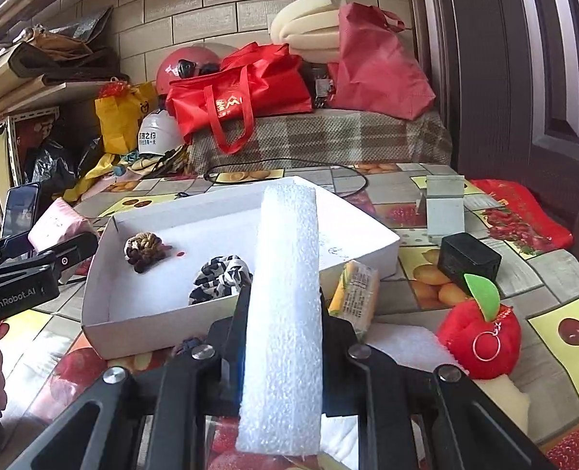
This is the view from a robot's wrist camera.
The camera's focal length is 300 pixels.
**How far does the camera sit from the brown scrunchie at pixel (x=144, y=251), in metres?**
Around 0.309 metres.

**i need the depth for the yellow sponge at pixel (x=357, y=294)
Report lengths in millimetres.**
183 millimetres, roughly.

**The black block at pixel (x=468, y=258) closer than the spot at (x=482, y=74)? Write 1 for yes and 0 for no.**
1

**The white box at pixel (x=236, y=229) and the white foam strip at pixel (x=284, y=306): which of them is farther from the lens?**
My answer is the white box.

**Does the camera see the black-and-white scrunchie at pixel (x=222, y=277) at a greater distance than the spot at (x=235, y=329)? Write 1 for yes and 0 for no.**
1

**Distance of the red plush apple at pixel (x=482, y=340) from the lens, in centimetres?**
I'd say 13.7 centimetres.

